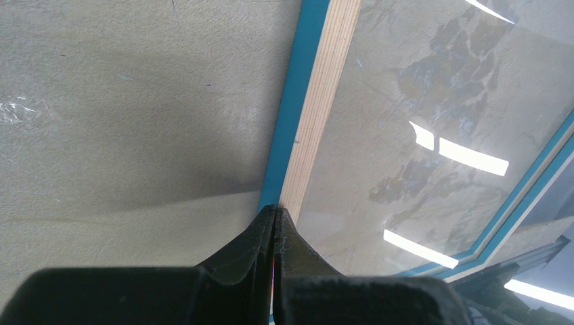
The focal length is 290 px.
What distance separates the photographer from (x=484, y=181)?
0.281 metres

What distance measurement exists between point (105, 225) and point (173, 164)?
42mm

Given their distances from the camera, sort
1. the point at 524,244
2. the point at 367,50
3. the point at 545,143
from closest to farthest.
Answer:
the point at 367,50, the point at 545,143, the point at 524,244

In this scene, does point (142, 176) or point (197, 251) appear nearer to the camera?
point (142, 176)

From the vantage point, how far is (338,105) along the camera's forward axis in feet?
0.499

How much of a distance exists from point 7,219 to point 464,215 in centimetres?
35.4

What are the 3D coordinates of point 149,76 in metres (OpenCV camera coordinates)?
(-0.053, -0.033, 0.107)

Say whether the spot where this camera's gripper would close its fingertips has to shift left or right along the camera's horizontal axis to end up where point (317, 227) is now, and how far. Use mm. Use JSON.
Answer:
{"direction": "right", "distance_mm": 26}

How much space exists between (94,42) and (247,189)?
3.61 inches

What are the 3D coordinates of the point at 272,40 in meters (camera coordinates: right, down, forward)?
(-0.008, -0.051, 0.119)

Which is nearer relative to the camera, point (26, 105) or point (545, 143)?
point (26, 105)

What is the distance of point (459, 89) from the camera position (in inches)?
7.40

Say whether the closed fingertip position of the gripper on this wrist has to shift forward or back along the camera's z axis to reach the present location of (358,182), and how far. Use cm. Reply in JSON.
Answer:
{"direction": "forward", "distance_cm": 4.7}

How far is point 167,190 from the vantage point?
0.136m

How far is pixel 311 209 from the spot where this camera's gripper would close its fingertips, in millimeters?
46

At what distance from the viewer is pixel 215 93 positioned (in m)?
0.121

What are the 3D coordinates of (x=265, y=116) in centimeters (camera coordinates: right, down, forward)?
(-1.3, -2.3, 13.7)

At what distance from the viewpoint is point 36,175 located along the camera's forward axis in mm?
108

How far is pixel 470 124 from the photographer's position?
21.6 cm

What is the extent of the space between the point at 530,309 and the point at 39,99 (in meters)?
0.642

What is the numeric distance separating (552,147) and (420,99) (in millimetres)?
236

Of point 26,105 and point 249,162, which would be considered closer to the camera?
point 26,105

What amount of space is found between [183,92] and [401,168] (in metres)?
0.156

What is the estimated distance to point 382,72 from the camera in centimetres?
15.3

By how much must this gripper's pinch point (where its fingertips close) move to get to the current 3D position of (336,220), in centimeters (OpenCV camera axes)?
(4.0, 1.5, 5.9)

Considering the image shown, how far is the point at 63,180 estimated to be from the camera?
0.113 meters

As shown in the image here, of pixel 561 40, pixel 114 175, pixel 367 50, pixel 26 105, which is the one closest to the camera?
pixel 26 105
